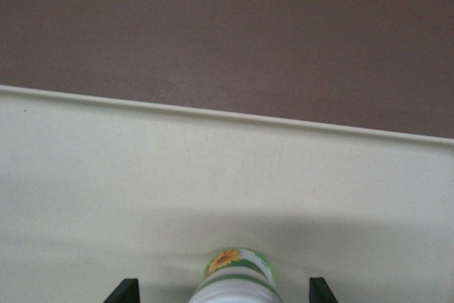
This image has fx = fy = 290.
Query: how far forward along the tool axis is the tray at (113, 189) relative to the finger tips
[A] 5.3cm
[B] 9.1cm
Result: A
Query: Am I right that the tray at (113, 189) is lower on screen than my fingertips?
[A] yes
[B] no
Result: B
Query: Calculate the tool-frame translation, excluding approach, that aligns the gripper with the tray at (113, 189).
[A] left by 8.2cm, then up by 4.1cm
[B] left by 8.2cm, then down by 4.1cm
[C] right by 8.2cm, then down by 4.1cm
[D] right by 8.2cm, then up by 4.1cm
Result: A
